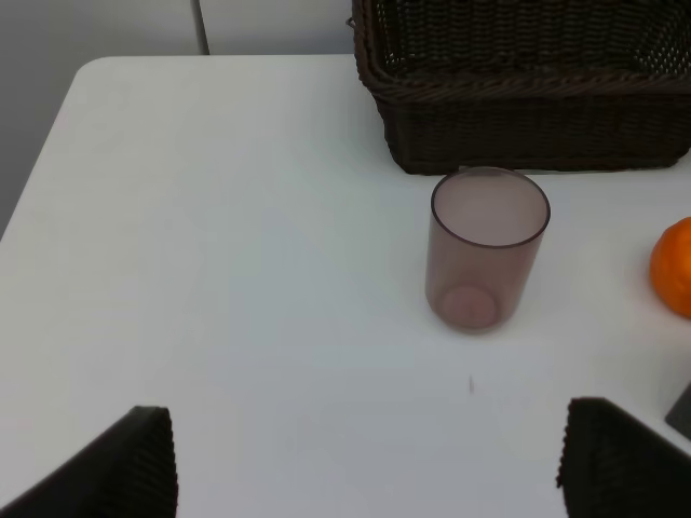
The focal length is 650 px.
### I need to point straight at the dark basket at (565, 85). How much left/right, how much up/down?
5.7 inches to the right; 0.4 inches up.

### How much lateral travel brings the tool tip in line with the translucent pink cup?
3.3 inches to the right.

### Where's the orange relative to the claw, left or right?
Right.

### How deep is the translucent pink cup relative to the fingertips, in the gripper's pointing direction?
11.2 inches.

